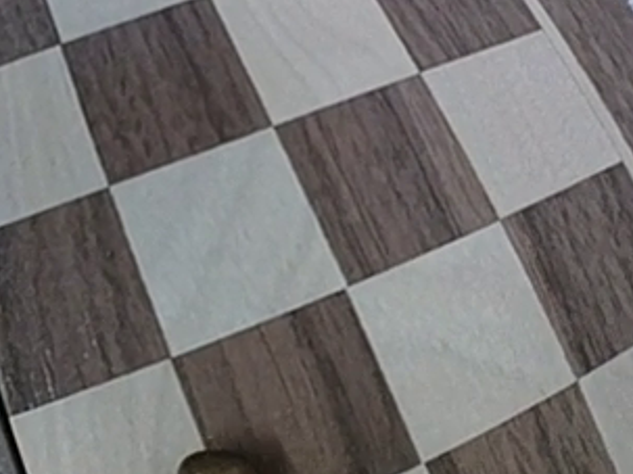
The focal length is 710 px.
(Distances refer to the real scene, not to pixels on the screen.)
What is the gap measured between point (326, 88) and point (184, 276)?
4.2 cm

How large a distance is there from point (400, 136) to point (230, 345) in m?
0.05

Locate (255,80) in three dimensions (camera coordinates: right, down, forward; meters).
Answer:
(-0.011, -0.028, 0.124)

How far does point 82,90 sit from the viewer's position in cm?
11.9

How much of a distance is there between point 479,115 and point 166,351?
0.07 m

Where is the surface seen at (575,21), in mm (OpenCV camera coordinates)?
(54, -43, 136)

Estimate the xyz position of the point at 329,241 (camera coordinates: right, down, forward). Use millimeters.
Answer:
(2, 1, 116)

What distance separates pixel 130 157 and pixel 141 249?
1.6cm

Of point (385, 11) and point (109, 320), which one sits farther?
point (385, 11)

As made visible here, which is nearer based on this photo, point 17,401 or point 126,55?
point 17,401

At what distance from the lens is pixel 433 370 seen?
0.367 ft

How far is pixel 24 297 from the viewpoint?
0.11m

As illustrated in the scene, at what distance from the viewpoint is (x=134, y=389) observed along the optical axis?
0.346ft

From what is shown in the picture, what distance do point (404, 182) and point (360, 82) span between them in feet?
0.07

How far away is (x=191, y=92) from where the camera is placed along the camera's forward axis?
12.1 centimetres

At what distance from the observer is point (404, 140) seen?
0.405ft

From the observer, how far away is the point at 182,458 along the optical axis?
10.3 cm

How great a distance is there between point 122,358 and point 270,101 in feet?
0.17

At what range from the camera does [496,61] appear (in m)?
0.13

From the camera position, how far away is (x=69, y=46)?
0.399 ft
